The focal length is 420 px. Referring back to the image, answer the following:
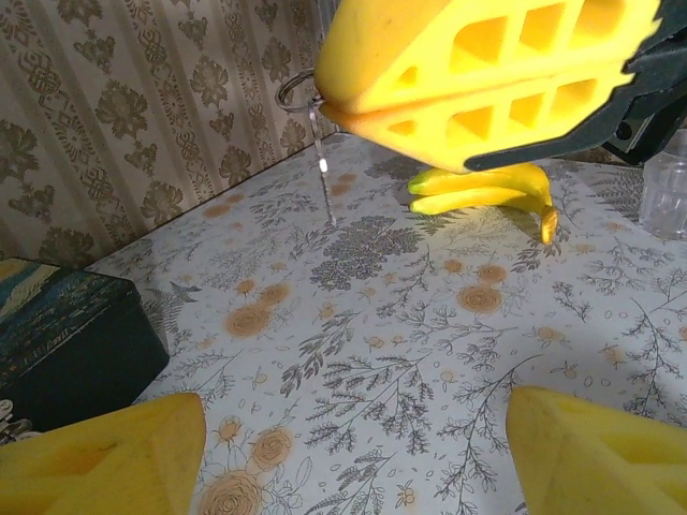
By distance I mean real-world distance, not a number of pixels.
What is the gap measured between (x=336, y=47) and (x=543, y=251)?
0.41 meters

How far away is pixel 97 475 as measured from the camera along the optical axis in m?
0.06

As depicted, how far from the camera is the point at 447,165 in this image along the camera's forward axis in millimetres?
101

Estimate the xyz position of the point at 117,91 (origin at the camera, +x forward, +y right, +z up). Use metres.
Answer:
(0.528, -0.293, 0.212)

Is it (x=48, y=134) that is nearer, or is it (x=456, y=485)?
(x=456, y=485)

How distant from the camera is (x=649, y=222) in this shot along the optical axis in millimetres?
431

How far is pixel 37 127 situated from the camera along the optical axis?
47.1cm

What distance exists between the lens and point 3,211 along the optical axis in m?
0.47

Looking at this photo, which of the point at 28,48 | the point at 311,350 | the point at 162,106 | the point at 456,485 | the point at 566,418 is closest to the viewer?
the point at 566,418

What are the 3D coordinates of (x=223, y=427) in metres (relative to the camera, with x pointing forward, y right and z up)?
(0.308, -0.091, -0.125)

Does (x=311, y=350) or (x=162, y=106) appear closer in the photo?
(x=311, y=350)

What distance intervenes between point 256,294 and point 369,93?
14.92 inches

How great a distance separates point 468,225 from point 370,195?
0.514 feet

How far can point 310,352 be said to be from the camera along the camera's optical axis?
1.179 feet

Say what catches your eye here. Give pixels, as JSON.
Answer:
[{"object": "key", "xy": [322, 161]}]

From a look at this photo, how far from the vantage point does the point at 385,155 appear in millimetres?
716

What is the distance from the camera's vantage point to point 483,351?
33.5 cm
